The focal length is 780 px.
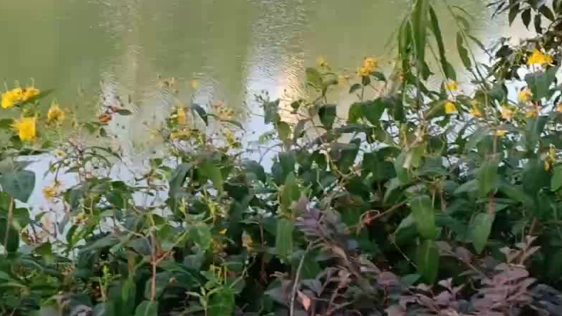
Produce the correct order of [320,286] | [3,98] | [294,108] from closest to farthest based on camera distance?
[320,286], [3,98], [294,108]

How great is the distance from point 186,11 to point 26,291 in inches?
170

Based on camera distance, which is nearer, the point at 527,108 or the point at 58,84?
the point at 527,108

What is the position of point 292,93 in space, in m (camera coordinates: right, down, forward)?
(0.04, -0.24, 2.87)

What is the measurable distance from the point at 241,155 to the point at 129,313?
437 millimetres

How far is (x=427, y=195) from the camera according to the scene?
95cm

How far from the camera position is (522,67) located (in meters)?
2.06

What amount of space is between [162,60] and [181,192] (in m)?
2.93

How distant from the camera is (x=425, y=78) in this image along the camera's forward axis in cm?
107

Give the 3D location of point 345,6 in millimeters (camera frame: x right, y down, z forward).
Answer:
(408, -963, 4938)

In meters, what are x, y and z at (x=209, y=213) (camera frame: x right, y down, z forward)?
(-0.09, 0.07, 1.01)

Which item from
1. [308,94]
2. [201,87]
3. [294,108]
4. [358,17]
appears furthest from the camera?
[358,17]

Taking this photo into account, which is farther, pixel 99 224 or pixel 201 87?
pixel 201 87

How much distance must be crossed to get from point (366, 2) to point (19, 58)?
87.2 inches

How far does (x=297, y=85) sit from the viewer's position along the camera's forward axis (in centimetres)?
317

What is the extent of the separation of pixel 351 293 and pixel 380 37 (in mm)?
3462

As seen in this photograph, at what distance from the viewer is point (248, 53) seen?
3940 millimetres

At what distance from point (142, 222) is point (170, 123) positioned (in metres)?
0.34

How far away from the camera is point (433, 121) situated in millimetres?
1431

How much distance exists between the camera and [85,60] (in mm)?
3885

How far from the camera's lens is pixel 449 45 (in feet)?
12.9

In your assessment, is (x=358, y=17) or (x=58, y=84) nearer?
(x=58, y=84)

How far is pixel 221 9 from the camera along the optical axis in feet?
16.4
